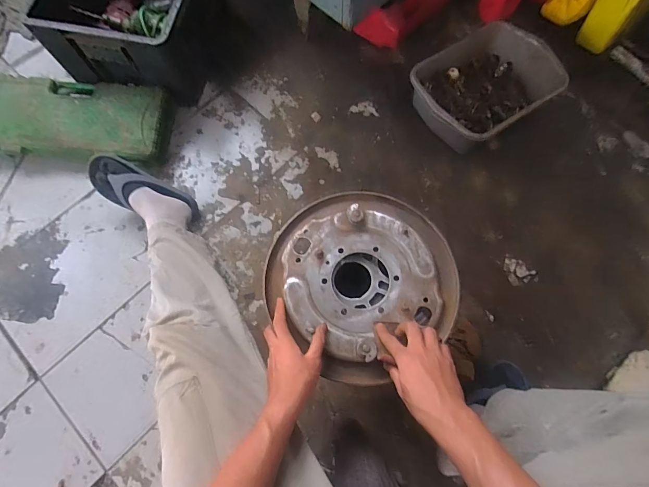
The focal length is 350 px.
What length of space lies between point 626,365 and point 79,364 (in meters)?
1.21

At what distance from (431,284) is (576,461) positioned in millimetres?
266

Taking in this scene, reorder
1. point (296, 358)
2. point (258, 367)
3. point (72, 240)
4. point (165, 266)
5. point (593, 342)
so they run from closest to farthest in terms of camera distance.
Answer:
point (296, 358) < point (258, 367) < point (165, 266) < point (593, 342) < point (72, 240)

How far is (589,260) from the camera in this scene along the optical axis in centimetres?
84.6

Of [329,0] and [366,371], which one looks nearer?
[366,371]

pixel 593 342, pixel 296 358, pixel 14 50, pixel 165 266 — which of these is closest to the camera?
pixel 296 358

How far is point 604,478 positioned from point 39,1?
1.37 metres

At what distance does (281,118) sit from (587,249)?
85.1 cm

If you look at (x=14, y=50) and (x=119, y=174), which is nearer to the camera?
(x=119, y=174)

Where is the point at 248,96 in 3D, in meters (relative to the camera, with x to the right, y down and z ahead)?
(-0.215, -0.414, 0.991)

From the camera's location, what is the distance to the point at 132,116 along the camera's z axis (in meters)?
0.88

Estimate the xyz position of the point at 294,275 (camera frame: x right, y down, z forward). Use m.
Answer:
(-0.049, 0.052, 0.565)

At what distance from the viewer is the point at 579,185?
0.88m

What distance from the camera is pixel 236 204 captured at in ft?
2.95

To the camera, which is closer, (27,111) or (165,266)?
(165,266)

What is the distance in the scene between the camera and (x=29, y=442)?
73.2 cm

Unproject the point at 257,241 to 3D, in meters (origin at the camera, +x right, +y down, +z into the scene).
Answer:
(-0.166, -0.006, 0.871)

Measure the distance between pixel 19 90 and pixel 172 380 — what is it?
0.92 m

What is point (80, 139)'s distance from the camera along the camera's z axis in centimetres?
88.7

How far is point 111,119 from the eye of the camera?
2.883 ft

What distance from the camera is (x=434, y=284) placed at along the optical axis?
1.826 feet

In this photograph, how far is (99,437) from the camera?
0.74m

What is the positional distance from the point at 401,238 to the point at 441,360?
0.663ft
